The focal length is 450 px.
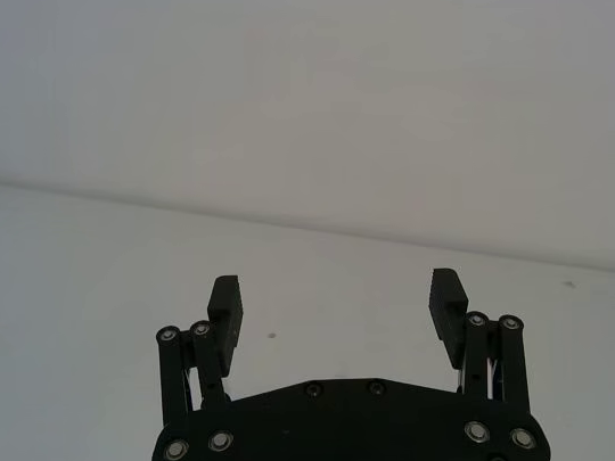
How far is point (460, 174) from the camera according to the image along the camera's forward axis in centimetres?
48.8

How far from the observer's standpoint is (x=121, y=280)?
0.461 metres

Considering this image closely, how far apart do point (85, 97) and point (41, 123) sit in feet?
0.305

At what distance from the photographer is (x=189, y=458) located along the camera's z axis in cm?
10.3

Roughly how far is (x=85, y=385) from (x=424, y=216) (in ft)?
1.255

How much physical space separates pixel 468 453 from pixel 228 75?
471mm

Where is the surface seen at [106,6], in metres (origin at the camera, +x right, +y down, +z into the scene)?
(-0.222, -0.249, 0.496)

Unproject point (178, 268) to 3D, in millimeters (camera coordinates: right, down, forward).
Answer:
(-139, 40, 484)

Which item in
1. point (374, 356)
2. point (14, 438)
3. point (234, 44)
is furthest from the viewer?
point (234, 44)

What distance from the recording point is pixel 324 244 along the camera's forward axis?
533 mm

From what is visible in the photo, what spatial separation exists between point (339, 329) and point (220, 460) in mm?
315

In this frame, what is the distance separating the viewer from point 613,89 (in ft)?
1.338

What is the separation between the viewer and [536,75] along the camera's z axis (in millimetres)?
417

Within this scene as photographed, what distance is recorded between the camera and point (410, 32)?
1.388 feet

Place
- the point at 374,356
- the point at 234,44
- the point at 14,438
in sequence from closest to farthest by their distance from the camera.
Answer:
the point at 14,438 → the point at 374,356 → the point at 234,44

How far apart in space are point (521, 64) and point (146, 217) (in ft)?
1.506

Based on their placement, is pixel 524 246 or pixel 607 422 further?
pixel 524 246

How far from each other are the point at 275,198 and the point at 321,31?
0.209 m

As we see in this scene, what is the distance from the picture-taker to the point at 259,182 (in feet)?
1.843

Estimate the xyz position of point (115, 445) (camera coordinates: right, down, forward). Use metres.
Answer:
(-0.126, 0.141, 0.295)

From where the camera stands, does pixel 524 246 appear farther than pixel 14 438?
Yes

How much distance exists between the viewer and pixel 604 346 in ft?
1.258
